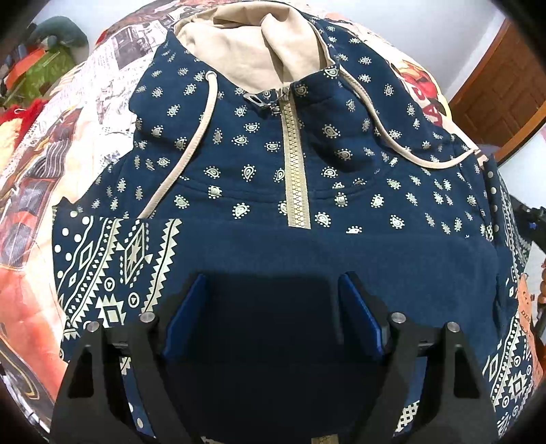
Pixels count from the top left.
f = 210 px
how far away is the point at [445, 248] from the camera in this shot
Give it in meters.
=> Depth: 0.119 m.
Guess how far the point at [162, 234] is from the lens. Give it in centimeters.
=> Estimated at 13.0 cm.
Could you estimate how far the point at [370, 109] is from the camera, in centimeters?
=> Depth: 12.4 cm.
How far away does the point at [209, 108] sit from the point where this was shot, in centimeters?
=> It's roughly 13.2 cm from the lens.
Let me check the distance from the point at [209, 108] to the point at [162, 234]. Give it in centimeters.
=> About 9.6 cm, straight-line.
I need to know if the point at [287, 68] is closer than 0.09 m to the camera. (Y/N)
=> N
